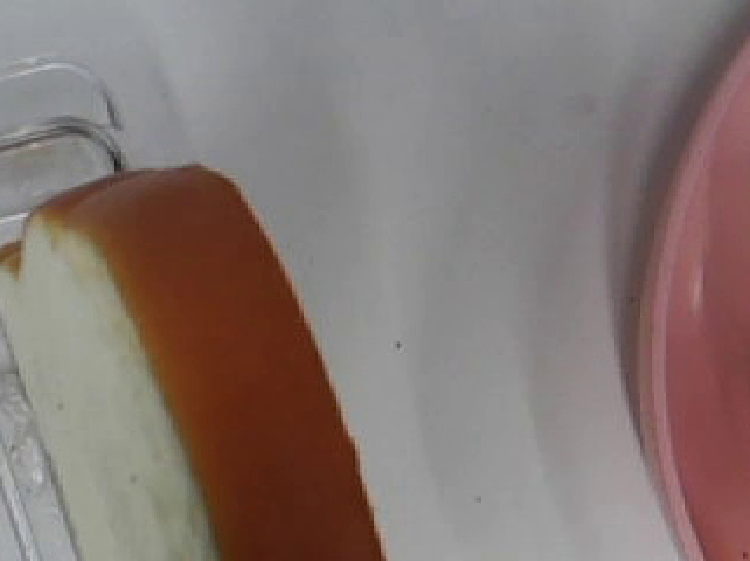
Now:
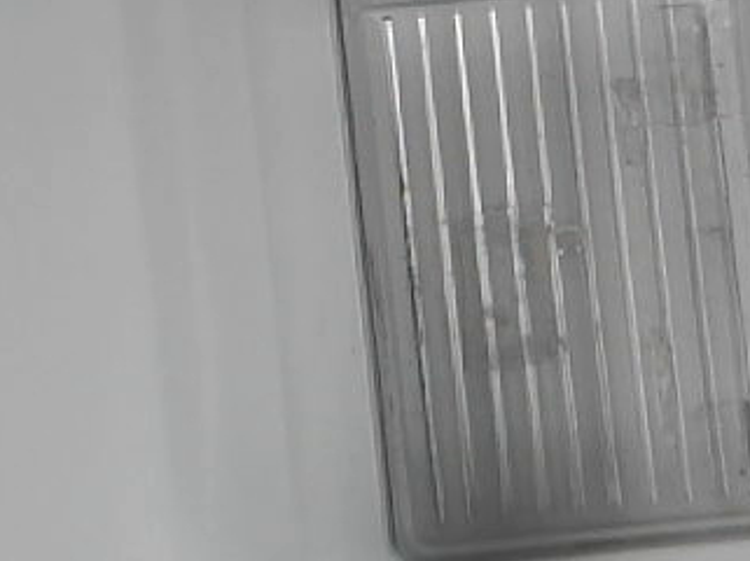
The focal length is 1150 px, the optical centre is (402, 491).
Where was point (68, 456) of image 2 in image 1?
out of view
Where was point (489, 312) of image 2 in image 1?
out of view
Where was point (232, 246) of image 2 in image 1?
out of view
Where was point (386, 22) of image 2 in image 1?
out of view
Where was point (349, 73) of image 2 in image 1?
out of view
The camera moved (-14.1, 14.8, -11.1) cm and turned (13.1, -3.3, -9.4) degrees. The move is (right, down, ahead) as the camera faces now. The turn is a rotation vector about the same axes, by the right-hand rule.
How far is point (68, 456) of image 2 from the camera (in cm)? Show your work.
In image 1: out of view, so can't triangulate
Depth ~ 35.1 cm
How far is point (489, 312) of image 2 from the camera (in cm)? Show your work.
In image 1: out of view, so can't triangulate
Depth ~ 35.8 cm
